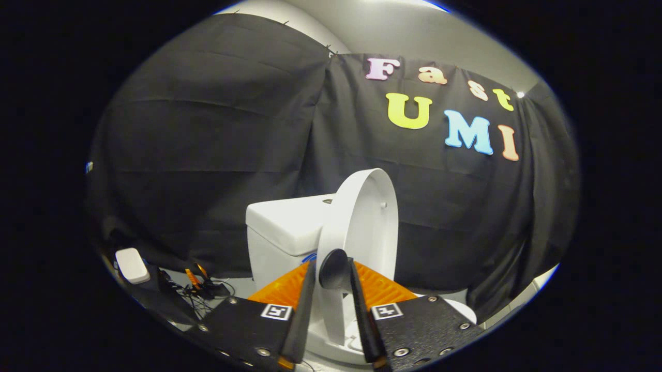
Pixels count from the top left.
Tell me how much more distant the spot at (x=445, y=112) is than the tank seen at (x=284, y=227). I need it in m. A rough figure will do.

About 0.67 m.

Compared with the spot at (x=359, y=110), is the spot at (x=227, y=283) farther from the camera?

no

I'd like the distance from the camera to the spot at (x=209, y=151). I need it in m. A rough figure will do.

The depth is 0.64 m.

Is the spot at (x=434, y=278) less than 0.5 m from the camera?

no

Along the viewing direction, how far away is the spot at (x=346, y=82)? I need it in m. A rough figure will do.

It's 1.11 m away.

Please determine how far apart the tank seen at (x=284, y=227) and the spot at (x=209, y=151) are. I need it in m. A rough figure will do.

It's about 0.79 m.

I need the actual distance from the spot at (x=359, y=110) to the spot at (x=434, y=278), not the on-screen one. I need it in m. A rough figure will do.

I get 1.48 m.

